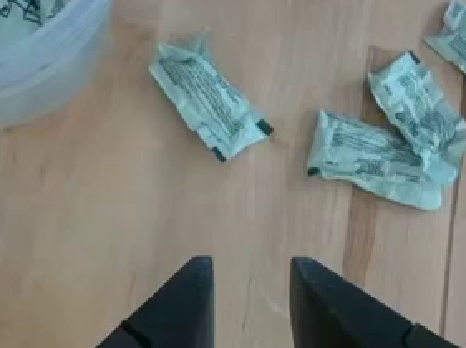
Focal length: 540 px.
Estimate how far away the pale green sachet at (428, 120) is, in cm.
22.0
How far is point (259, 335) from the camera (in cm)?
20.4
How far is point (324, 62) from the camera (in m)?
0.222
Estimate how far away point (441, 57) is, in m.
0.229
